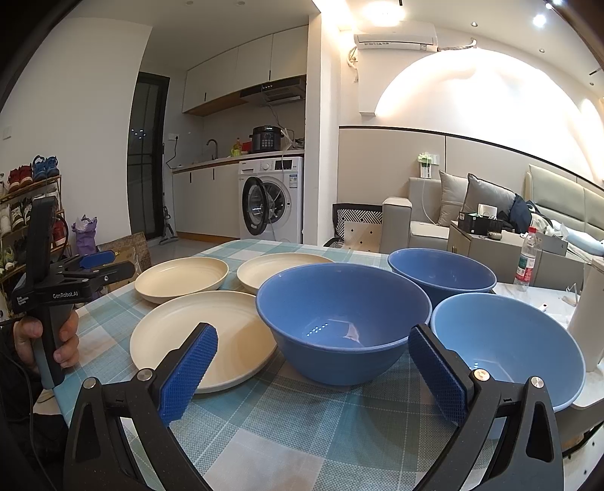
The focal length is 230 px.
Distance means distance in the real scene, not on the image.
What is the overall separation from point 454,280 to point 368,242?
77.26 inches

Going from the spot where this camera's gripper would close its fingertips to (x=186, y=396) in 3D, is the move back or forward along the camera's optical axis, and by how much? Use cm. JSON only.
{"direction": "back", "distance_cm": 6.2}

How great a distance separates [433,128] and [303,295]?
2224 mm

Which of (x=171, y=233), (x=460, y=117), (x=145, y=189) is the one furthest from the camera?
(x=171, y=233)

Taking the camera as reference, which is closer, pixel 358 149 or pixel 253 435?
pixel 253 435

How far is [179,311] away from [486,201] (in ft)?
5.771

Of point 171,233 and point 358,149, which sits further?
point 171,233

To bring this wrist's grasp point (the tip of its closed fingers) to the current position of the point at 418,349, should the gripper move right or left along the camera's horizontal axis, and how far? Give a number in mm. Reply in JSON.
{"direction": "right", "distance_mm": 47}

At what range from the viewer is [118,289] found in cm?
36.1

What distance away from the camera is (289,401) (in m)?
0.187

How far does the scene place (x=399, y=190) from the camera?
1.991m

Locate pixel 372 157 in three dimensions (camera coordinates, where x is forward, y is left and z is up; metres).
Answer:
(1.991, -0.560, 0.979)

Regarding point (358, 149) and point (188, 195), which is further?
point (188, 195)

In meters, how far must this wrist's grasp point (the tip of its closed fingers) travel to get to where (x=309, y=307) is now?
0.147

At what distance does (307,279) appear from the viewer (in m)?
0.283

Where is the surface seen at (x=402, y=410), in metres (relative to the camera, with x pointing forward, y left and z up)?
(0.170, -0.083, -0.138)

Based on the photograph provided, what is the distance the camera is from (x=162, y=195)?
2289 millimetres

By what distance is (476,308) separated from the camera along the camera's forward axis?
7.81 inches

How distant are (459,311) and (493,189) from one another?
160.8cm

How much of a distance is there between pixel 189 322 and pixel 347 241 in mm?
2115

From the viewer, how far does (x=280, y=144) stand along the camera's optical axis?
77.02 inches

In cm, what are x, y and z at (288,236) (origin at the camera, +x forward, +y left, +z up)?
(191.9, 20.3, 20.2)

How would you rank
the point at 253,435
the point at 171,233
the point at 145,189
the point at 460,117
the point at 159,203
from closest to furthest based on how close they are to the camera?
the point at 253,435, the point at 460,117, the point at 145,189, the point at 159,203, the point at 171,233

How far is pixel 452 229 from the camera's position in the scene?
1.026 meters

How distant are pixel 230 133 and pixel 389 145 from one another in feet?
6.259

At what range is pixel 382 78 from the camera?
1.651 meters

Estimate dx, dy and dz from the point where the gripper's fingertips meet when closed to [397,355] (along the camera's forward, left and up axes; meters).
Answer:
(0.034, -0.066, -0.038)
